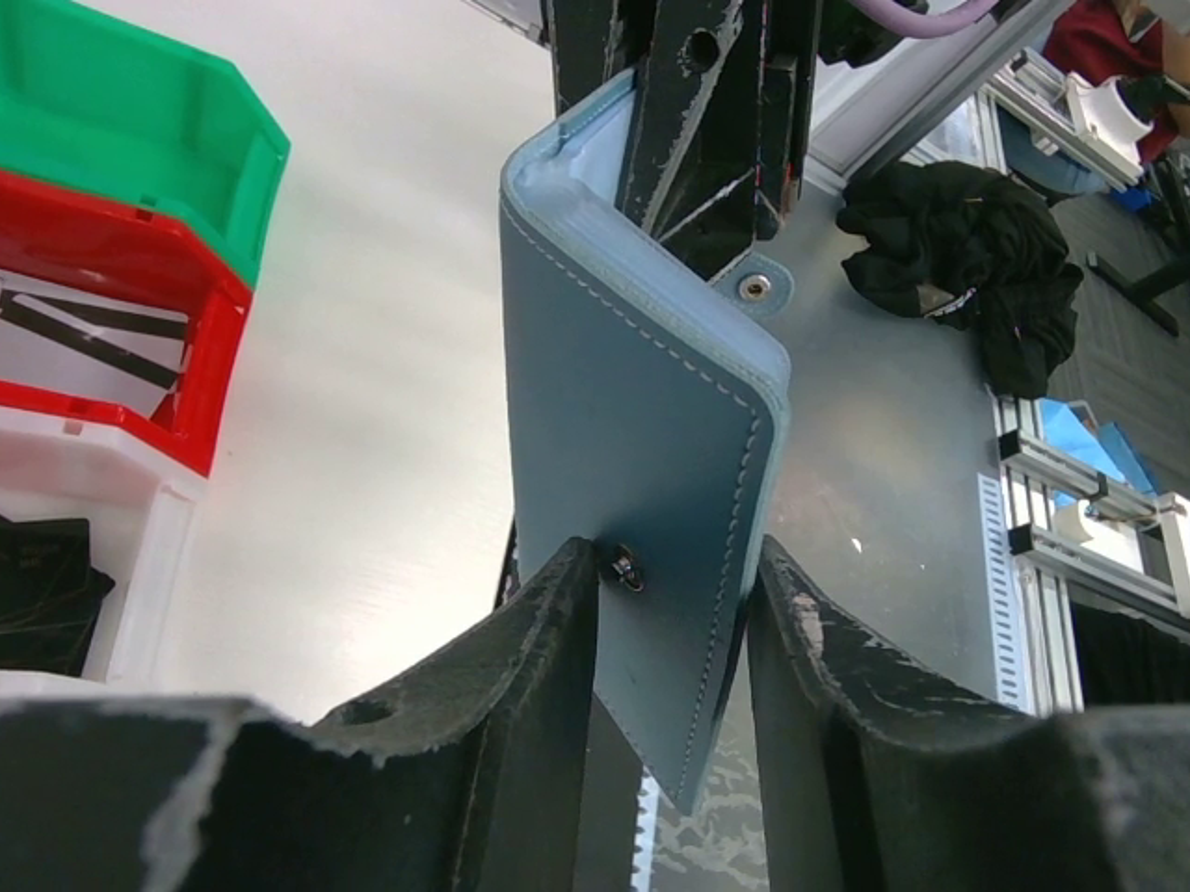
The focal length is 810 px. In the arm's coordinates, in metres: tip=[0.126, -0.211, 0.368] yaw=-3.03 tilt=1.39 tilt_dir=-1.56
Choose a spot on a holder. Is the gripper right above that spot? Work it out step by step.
Holder: pixel (633, 411)
Spot straight below the gripper: (344, 753)
Error right in the picture ≈ -0.022 m, ignoring height (the point only appears right of the landing spot because of the viewpoint)
Error up in the picture ≈ 0.008 m
Picture right, in the arm's axes = (cos(yaw), sin(yaw)) = (cos(-3.03), sin(-3.03)) = (-0.994, -0.111)
Picture up, in the arm's axes = (-sin(yaw), cos(yaw)) = (0.111, -0.994)
Move = error right × picture right + error up × picture up = -0.022 × (-0.994, -0.111) + 0.008 × (0.111, -0.994) = (0.023, -0.006) m
New position = tip + move = (0.126, -0.211) + (0.023, -0.006) = (0.149, -0.217) m
Distance to move = √(0.023² + (-0.006)²) = 0.024 m
Lined up (within 0.02 m)? 0.024 ≥ 0.02, so no
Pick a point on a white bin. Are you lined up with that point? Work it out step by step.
White bin: pixel (19, 448)
Spot straight below the gripper: (344, 753)
Error right in the picture ≈ -0.170 m
Error up in the picture ≈ 0.115 m
Picture right, in the arm's axes = (cos(yaw), sin(yaw)) = (cos(-3.03), sin(-3.03)) = (-0.994, -0.111)
Picture up, in the arm's axes = (-sin(yaw), cos(yaw)) = (0.111, -0.994)
Move = error right × picture right + error up × picture up = -0.170 × (-0.994, -0.111) + 0.115 × (0.111, -0.994) = (0.182, -0.095) m
New position = tip + move = (0.126, -0.211) + (0.182, -0.095) = (0.308, -0.306) m
Distance to move = √(0.182² + (-0.095)²) = 0.205 m
Lined up (within 0.02 m)? 0.205 ≥ 0.02, so no
